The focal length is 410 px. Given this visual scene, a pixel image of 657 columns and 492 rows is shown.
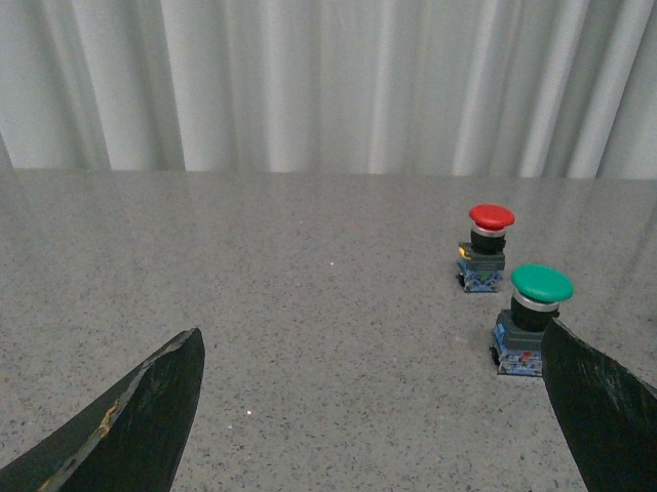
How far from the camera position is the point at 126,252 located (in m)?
0.443

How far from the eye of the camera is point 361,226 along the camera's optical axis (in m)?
0.506

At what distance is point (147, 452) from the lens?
74mm

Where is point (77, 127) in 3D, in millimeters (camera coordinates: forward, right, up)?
(685, -423, 211)

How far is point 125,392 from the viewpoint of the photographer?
0.073 metres

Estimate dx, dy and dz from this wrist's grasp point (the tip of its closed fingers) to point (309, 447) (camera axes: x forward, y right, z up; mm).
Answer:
(141, -20, -95)

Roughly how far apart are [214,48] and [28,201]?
343mm

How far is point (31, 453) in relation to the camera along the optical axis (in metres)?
0.062

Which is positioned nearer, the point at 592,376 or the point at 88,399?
the point at 592,376

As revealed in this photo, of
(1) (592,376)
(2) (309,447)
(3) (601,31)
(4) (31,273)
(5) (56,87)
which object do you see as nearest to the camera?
(1) (592,376)

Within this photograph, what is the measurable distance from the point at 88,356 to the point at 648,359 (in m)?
0.425

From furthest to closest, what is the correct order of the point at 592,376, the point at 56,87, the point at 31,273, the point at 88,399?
1. the point at 56,87
2. the point at 31,273
3. the point at 88,399
4. the point at 592,376

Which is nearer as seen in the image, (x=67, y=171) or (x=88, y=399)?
(x=88, y=399)

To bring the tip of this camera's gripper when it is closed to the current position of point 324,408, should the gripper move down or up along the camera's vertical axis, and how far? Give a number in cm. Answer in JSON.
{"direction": "down", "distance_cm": 8.1}

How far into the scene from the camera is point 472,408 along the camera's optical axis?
0.881 ft

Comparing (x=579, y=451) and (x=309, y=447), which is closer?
(x=579, y=451)

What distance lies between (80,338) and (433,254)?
34.0 cm

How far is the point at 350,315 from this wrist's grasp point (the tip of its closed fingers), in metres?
0.252

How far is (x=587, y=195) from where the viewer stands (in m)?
0.606

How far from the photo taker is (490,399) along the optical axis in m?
0.275

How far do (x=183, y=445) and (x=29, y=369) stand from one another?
0.917 ft

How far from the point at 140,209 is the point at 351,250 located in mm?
297

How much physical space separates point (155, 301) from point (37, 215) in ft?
0.948

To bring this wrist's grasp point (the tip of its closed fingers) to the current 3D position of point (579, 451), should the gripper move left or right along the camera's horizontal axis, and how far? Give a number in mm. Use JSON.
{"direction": "right", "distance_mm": 44}

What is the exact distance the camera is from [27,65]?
61.6 cm

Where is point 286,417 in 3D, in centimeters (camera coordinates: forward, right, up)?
(26.1, -2.6, -10.6)

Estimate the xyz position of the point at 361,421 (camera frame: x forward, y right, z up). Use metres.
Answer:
(0.259, 0.021, -0.108)
